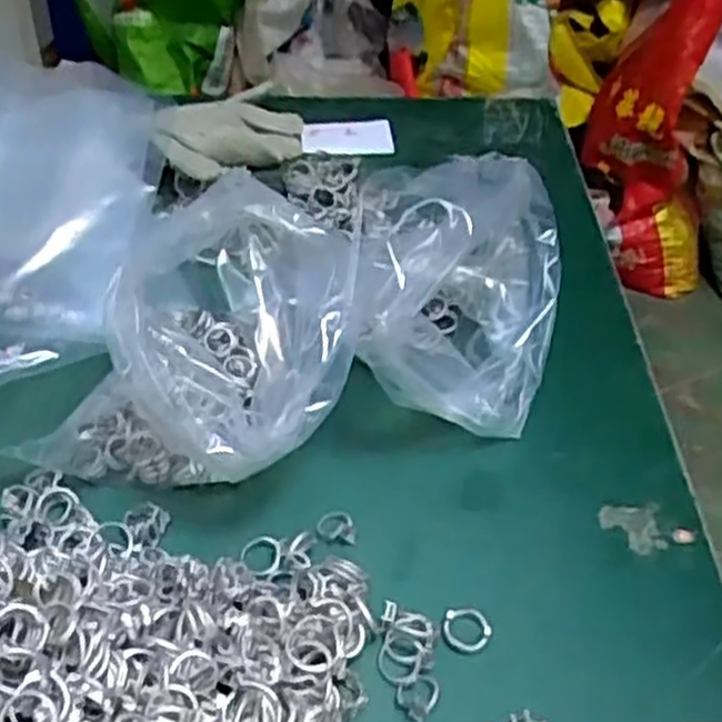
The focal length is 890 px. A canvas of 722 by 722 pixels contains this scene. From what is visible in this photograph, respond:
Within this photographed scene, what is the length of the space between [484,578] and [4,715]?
9.13 inches

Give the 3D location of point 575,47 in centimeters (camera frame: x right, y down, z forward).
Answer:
(42.1, -61.6, 177.9)

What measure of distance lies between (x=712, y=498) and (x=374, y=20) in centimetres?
107.2

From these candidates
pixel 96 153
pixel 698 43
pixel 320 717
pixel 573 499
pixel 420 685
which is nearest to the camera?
pixel 320 717

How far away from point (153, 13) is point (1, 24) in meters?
0.952

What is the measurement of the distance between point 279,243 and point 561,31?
4.676 feet

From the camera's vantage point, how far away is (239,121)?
2.284 ft

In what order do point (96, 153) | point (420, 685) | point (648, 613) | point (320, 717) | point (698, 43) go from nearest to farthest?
1. point (320, 717)
2. point (420, 685)
3. point (648, 613)
4. point (96, 153)
5. point (698, 43)

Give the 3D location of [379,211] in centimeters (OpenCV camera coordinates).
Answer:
(1.3, -10.8, 64.8)

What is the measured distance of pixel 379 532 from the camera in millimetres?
447

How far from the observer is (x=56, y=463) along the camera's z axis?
46.2 cm

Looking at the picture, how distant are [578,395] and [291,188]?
272mm

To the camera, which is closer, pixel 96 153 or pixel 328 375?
pixel 328 375

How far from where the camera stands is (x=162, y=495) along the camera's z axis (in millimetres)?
458

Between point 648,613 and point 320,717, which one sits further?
point 648,613

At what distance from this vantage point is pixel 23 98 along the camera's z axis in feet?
2.030

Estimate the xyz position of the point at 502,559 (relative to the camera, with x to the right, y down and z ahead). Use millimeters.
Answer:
(70, 99, 447)

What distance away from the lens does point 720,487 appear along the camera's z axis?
1478mm

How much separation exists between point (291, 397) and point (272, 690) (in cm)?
16.2

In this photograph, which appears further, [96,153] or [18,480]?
[96,153]

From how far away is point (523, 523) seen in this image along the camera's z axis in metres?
0.462

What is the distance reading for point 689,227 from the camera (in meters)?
1.774

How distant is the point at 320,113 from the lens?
0.762 m
